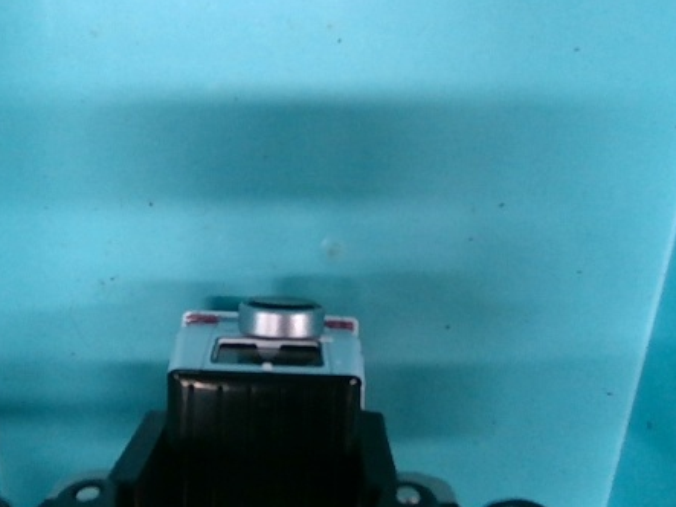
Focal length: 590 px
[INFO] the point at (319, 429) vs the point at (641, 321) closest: The point at (319, 429).
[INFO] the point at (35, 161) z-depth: 0.161 m.
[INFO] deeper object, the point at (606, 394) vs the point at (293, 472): The point at (606, 394).
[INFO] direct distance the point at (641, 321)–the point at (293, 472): 0.133 m.
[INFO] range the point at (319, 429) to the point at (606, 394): 0.125 m.
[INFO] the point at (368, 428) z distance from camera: 0.147 m.
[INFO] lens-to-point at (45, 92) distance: 0.155 m.
